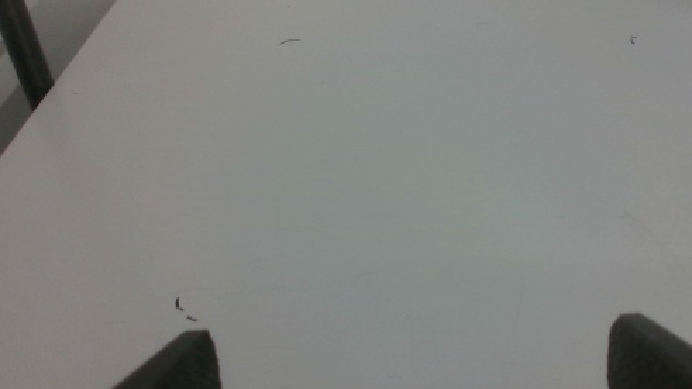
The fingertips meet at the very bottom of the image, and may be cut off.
- the dark post at (9,23) side-to-side offset from the jaws (inches; positive means right): -9.1
- the dark post at (9,23) forward offset from fingertips along the tool axis (inches): 11.3
- hand-cam up/down offset from the gripper axis to the dark post at (9,23) (inches; use signs: + is down): -1.5
